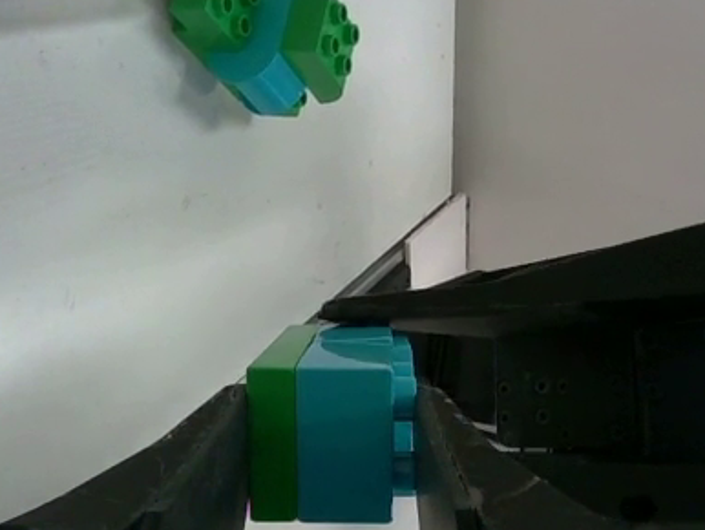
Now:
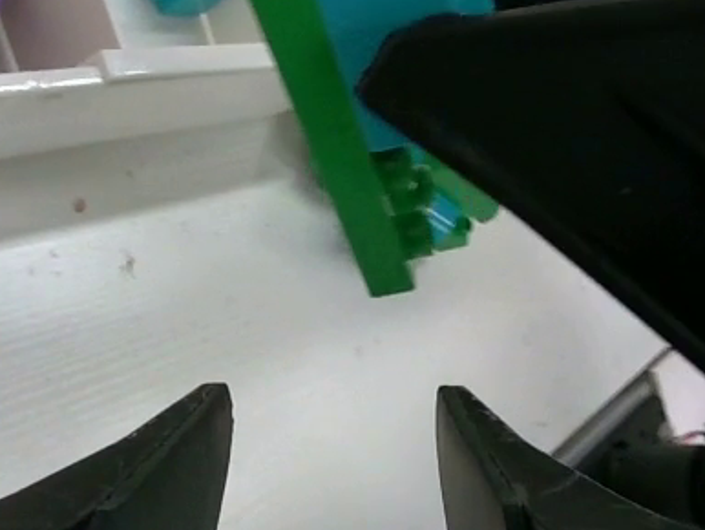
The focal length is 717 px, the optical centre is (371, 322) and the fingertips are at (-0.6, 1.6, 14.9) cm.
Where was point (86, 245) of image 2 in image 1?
out of view
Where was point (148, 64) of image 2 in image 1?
out of view
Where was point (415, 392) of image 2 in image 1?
[221, 249]
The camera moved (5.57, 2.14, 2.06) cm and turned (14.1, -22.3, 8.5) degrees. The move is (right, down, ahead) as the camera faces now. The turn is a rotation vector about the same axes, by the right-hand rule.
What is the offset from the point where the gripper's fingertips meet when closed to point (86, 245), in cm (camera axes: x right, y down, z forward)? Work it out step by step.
Same point in image 1: out of view, so can't triangulate
Depth by eye ~ 25.3 cm
Right of the camera = (x - centre x) * depth / focal length = (86 - 371) * 25.3 / 717 = -10.1 cm
Down from the camera = (y - centre y) * depth / focal length = (245 - 322) * 25.3 / 717 = -2.7 cm
Offset = (right, down, depth) - fingertips = (-10.1, -2.7, 25.3) - (-0.6, 1.6, 14.9) = (-9.5, -4.3, 10.4) cm
Is that point where the fingertips would close? no
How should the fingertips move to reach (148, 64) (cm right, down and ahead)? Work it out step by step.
Same point in image 1: out of view, so can't triangulate
Depth by eye ~ 17.1 cm
Right of the camera = (x - centre x) * depth / focal length = (148 - 371) * 17.1 / 717 = -5.3 cm
Down from the camera = (y - centre y) * depth / focal length = (64 - 322) * 17.1 / 717 = -6.2 cm
Offset = (right, down, depth) - fingertips = (-5.3, -6.2, 17.1) - (-0.6, 1.6, 14.9) = (-4.7, -7.8, 2.2) cm
Is that point where the fingertips would close? no
